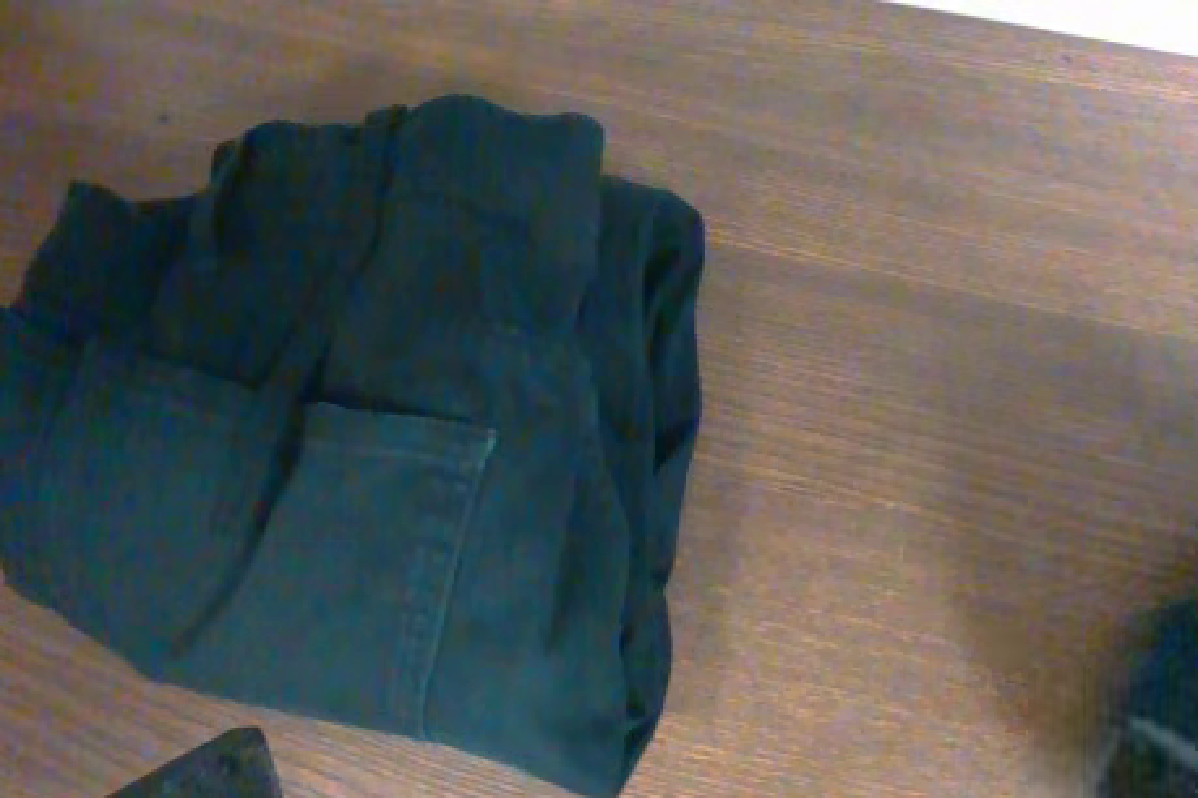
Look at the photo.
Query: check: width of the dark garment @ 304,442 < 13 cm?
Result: No.
